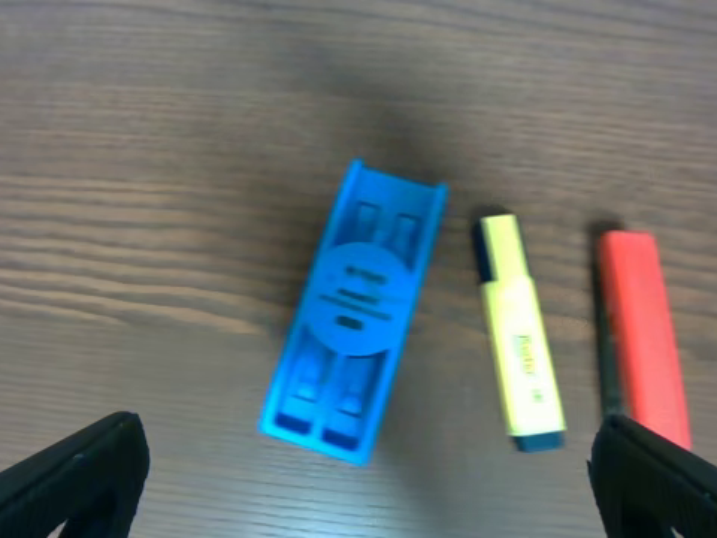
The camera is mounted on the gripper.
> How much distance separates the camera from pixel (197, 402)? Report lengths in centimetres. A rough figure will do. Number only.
25
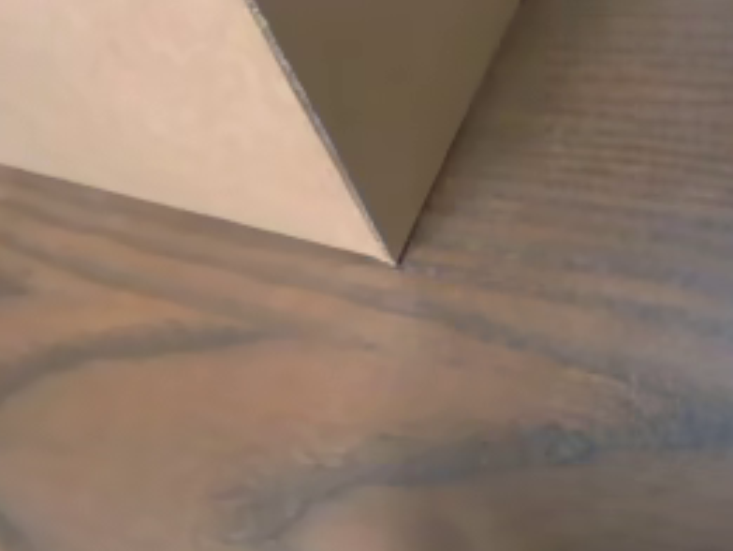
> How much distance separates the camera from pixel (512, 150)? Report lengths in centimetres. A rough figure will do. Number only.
23
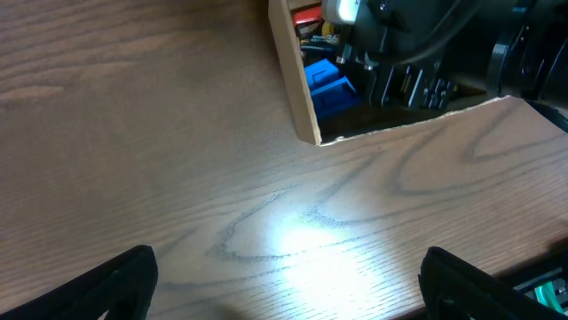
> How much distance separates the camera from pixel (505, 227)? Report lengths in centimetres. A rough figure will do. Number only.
35
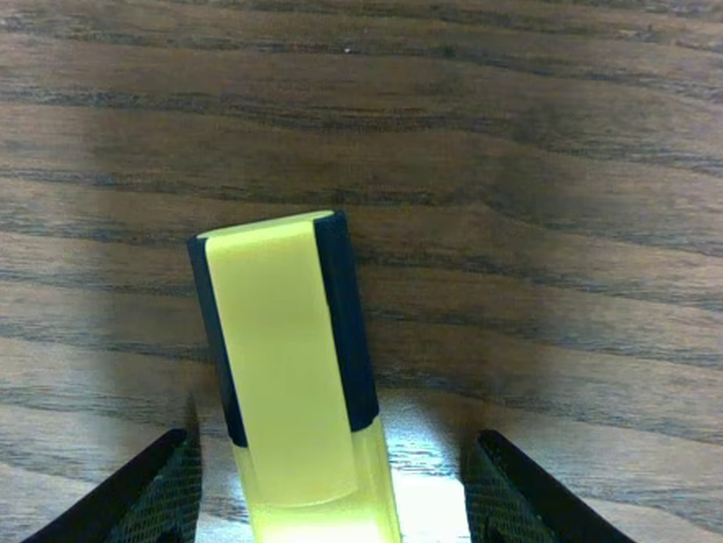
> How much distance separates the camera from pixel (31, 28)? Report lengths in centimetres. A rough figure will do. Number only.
8
